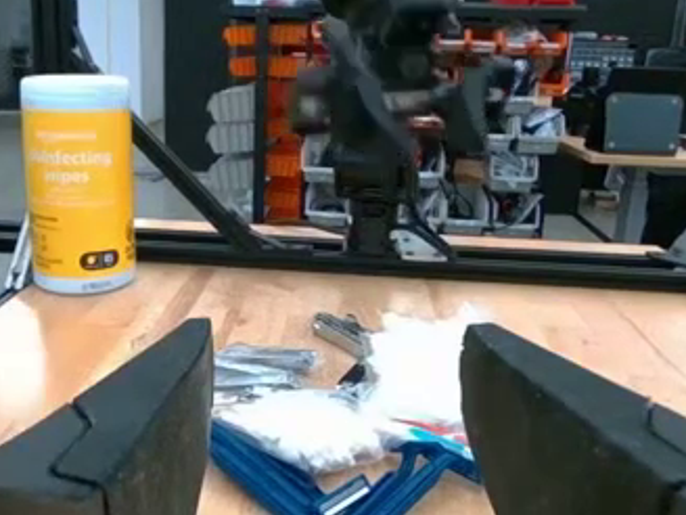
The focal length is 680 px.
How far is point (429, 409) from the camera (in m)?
0.492
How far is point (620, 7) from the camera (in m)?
4.704
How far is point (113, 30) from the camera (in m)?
5.398
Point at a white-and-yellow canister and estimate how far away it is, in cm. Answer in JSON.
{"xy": [76, 103], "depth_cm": 64.2}
